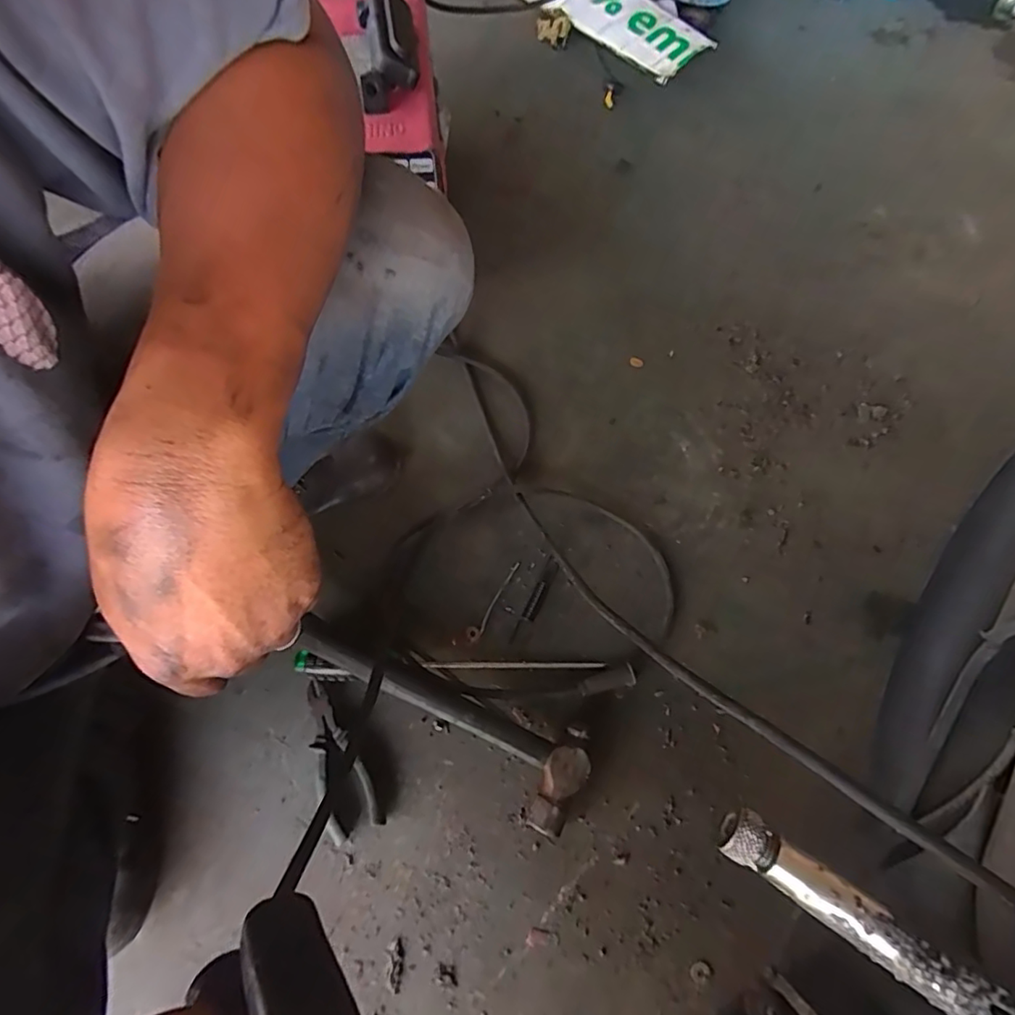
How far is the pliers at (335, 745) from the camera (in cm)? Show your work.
Edge pixels: (307, 686), (355, 826)
Actual size across the view ≈ 15.4 cm
Size in pixels = √((355 - 307)² + (826 - 686)²) = 148 px
Focal length ≈ 570 px
Depth = focal length × actual size / size in pixels = 570 × 15.4 / 148 = 59.3 cm
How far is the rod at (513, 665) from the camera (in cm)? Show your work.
Edge pixels: (421, 665), (607, 665)
Actual size across the view ≈ 20.4 cm
Size in pixels = 607 - 421 = 186 px
Depth = focal length × actual size / size in pixels = 570 × 20.4 / 186 = 62.5 cm
